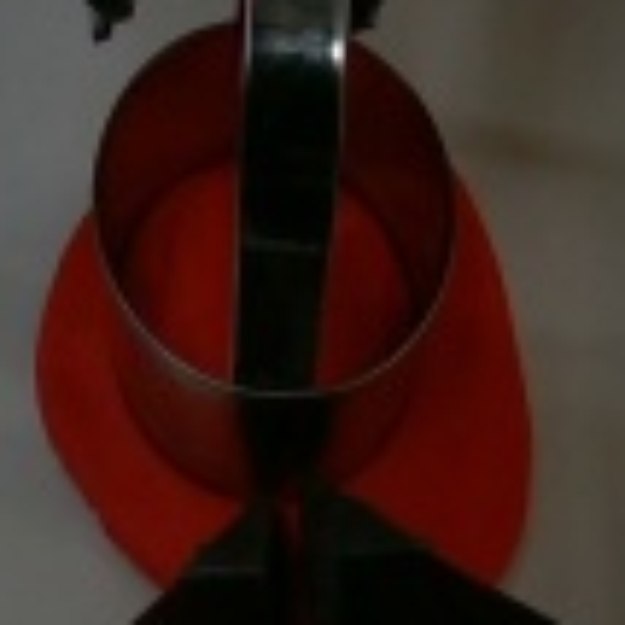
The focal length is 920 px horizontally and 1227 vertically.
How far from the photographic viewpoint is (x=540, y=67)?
0.615 ft

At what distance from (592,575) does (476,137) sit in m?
0.07

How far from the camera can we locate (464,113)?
181 millimetres

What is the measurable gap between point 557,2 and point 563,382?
67 millimetres

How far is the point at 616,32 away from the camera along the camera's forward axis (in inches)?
7.60

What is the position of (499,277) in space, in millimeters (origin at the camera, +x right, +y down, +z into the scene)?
(31, -4, 156)

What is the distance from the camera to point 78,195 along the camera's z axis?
0.17m

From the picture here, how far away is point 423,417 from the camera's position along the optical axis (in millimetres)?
144

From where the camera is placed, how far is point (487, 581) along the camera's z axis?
0.14 m

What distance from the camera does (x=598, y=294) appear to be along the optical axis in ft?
0.55

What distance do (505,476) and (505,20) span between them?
80mm

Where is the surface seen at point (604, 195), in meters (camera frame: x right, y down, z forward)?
(0.055, -0.016, 0.177)

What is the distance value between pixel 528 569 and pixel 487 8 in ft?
0.29

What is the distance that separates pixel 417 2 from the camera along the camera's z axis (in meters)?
0.19

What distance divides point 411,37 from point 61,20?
6.9 centimetres

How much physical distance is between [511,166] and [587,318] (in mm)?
27

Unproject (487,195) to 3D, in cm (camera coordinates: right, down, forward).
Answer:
(3.3, -1.6, 17.4)

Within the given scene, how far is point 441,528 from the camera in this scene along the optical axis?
5.44 inches
